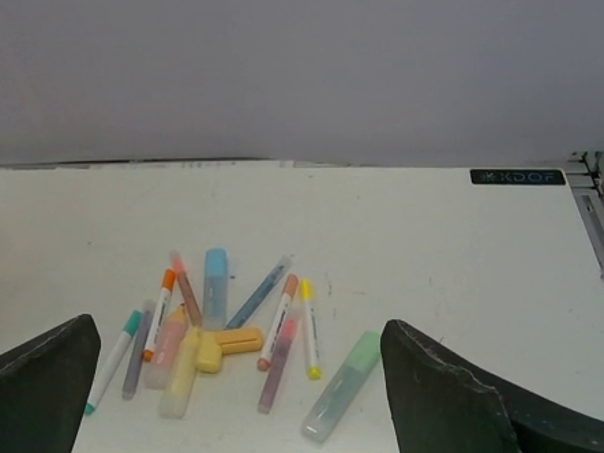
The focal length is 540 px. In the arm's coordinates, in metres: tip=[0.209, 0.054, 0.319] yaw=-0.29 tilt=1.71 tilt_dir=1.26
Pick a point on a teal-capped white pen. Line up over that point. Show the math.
Teal-capped white pen: pixel (134, 319)
Going straight down, the gripper lands: below the picture
Error right in the picture: about -0.176 m
Error up in the picture: about 0.288 m
Picture right, in the arm's axes = (cos(yaw), sin(yaw)) = (cos(-0.29), sin(-0.29)) = (0.958, -0.286)
Picture up, in the arm's axes = (-sin(yaw), cos(yaw)) = (0.286, 0.958)
Move = error right * picture right + error up * picture up = -0.176 * (0.958, -0.286) + 0.288 * (0.286, 0.958) = (-0.086, 0.326) m
Goal = tip + move = (0.209, 0.054) + (-0.086, 0.326) = (0.123, 0.380) m
Distance to move = sqrt((-0.086)^2 + 0.326^2) = 0.337 m
Lined up before the move (within 0.02 m)? 0.337 >= 0.02, so no
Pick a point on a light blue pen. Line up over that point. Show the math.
Light blue pen: pixel (274, 277)
Going straight down, the gripper lands: below the picture
Error right in the picture: about -0.023 m
Error up in the picture: about 0.333 m
Picture right, in the arm's axes = (cos(yaw), sin(yaw)) = (cos(-0.29), sin(-0.29)) = (0.958, -0.286)
Picture up, in the arm's axes = (-sin(yaw), cos(yaw)) = (0.286, 0.958)
Move = error right * picture right + error up * picture up = -0.023 * (0.958, -0.286) + 0.333 * (0.286, 0.958) = (0.073, 0.326) m
Goal = tip + move = (0.209, 0.054) + (0.073, 0.326) = (0.282, 0.380) m
Distance to move = sqrt(0.073^2 + 0.326^2) = 0.334 m
Lined up before the move (within 0.02 m)? 0.334 >= 0.02, so no
